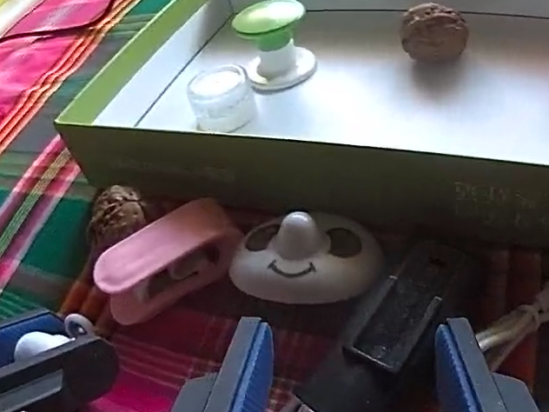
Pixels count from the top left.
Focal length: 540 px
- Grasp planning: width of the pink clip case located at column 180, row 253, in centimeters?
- 2.5 cm or so.
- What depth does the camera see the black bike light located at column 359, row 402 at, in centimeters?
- Close to 11.5 cm.
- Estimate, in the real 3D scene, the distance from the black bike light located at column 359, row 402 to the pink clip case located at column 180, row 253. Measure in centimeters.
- About 7.1 cm, straight-line.
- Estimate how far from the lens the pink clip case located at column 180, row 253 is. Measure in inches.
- Somewhere near 6.0 in.
